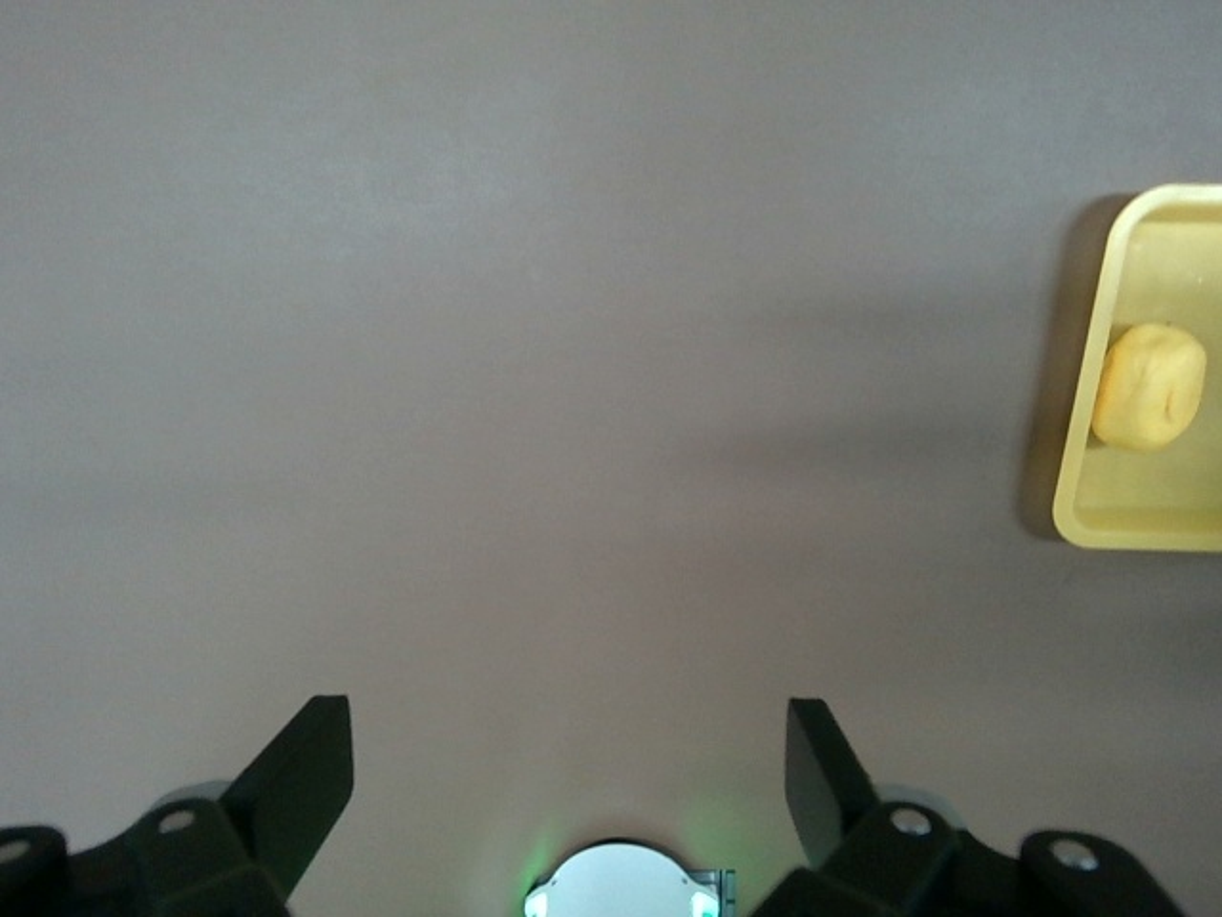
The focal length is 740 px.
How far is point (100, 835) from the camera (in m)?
0.738
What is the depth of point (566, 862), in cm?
69.9
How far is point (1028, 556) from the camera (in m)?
0.596
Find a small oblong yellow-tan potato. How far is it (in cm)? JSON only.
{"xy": [1152, 383], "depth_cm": 51.2}
